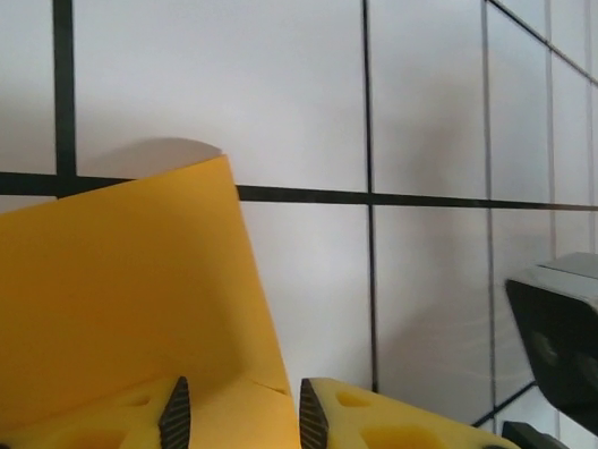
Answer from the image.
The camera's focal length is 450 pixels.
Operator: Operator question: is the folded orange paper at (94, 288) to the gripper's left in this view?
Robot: Yes.
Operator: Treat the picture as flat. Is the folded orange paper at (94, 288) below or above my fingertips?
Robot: Above.
